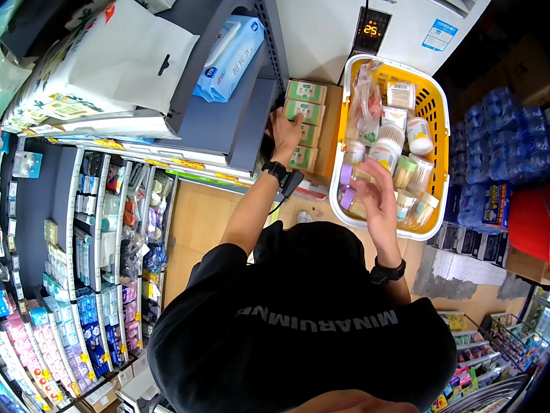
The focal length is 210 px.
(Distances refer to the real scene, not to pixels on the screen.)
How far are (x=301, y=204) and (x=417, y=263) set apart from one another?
118.6 cm

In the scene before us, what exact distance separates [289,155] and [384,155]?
230mm

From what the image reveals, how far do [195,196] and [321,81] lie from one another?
4.711 feet

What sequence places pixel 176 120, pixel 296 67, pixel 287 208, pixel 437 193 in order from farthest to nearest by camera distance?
pixel 287 208 → pixel 296 67 → pixel 437 193 → pixel 176 120

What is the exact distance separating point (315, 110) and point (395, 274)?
47.9 cm

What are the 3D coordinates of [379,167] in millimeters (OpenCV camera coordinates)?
(189, -68, 346)

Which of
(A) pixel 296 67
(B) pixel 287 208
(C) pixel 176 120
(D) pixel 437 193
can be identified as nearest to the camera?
(C) pixel 176 120

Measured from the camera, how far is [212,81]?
27.4 cm

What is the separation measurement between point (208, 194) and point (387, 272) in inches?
62.27

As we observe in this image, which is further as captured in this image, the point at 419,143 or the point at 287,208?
the point at 287,208

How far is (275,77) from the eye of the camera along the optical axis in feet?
1.681

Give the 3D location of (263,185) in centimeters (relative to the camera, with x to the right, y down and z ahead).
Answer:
(-2.5, -4.6, 46.8)

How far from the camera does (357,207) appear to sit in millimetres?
435

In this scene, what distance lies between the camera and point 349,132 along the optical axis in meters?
0.541

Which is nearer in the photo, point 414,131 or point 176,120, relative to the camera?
point 176,120

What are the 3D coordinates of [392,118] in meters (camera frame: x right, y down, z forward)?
(0.316, -0.231, 0.467)

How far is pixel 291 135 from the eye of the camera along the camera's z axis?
0.518 meters

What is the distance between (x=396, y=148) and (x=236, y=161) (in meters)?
0.390

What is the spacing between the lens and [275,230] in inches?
26.14

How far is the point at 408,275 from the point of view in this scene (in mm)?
1541

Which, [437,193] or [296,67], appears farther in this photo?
[296,67]

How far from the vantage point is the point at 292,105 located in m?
0.577

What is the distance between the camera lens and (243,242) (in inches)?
16.91
